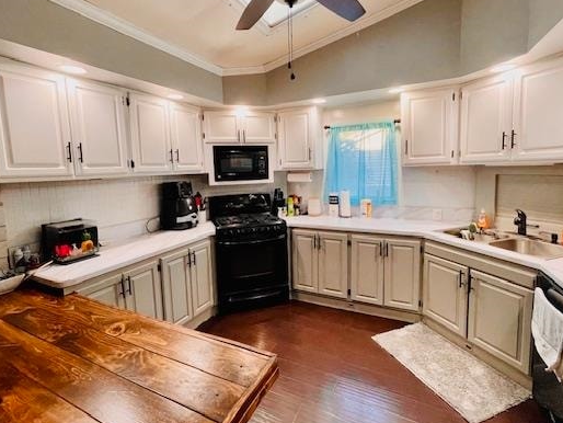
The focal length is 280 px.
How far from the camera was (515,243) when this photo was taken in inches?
92.8

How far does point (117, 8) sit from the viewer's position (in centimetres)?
185

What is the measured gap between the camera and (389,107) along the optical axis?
3.15 m

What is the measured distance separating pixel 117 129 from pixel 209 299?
1826mm

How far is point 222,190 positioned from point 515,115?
9.67 feet

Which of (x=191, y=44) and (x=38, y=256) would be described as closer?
(x=38, y=256)

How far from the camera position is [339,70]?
2.87 meters

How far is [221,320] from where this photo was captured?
9.73ft

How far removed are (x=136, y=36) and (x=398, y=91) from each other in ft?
8.01

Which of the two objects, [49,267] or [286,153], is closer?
[49,267]

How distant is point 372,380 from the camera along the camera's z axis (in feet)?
7.00

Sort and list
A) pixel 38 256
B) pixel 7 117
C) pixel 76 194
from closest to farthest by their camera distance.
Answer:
pixel 7 117, pixel 38 256, pixel 76 194

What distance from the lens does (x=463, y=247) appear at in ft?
7.37

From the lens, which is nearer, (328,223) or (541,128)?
(541,128)

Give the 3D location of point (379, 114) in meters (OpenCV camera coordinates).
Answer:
(1.14, -1.14, 3.21)

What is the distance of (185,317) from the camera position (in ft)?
8.57

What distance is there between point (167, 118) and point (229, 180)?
96 centimetres

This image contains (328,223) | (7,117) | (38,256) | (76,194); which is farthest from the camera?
(328,223)

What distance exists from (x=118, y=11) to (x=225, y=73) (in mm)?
1339

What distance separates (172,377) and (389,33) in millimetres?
3103

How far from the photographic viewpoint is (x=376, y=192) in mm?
3337

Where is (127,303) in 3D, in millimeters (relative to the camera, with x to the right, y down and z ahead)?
(-1118, 651, 2047)

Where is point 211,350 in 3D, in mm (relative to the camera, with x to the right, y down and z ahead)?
(-267, 520, 1095)
